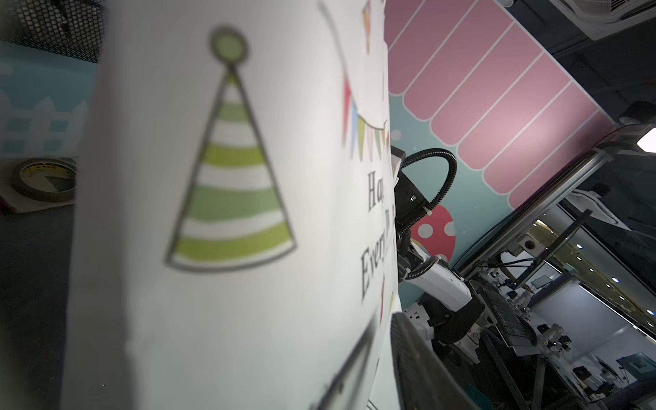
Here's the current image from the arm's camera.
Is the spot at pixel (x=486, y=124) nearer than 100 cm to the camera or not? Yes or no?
Yes.
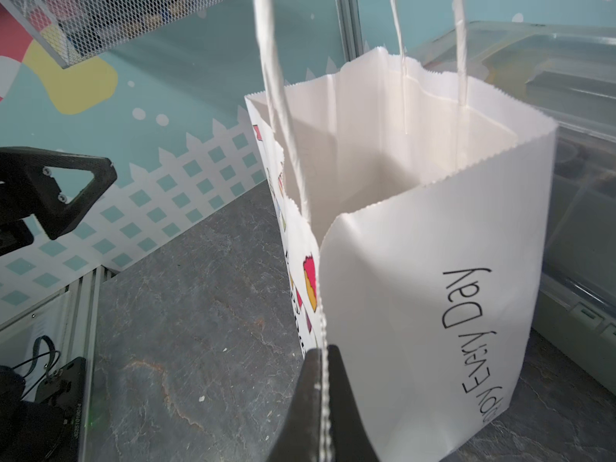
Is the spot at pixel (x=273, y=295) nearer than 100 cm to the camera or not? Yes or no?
Yes.
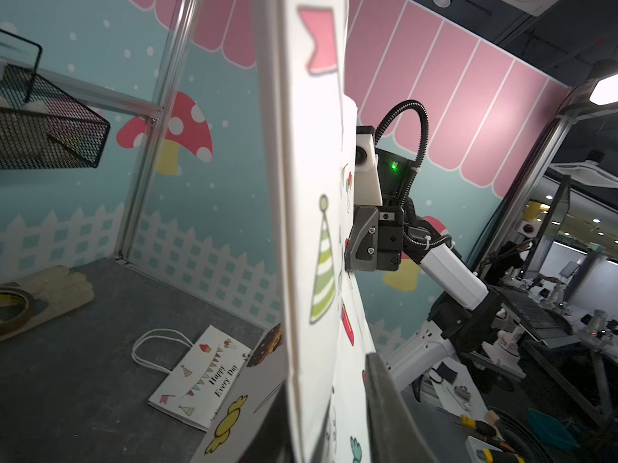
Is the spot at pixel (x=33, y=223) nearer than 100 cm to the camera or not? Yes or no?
Yes.
